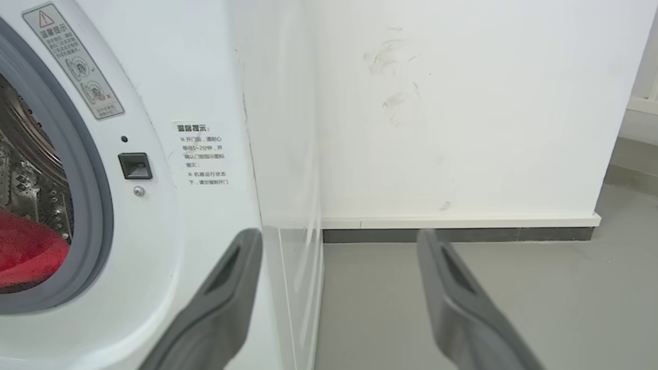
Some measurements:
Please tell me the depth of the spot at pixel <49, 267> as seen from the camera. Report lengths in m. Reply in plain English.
The spot at pixel <49, 267> sits 0.383 m from the camera.
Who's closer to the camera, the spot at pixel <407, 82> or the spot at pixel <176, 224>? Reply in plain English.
In the depth comparison of the spot at pixel <407, 82> and the spot at pixel <176, 224>, the closer one is the spot at pixel <176, 224>.
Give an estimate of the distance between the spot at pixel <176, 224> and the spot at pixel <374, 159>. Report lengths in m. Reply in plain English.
The vector from the spot at pixel <176, 224> to the spot at pixel <374, 159> has a length of 0.643 m.
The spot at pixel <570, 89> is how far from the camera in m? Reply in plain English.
From where the picture was taken, the spot at pixel <570, 89> is about 0.828 m away.
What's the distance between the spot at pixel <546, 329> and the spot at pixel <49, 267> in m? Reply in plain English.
The spot at pixel <546, 329> and the spot at pixel <49, 267> sit about 0.810 m from each other.
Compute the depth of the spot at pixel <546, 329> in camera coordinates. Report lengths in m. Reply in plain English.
The spot at pixel <546, 329> sits 0.739 m from the camera.
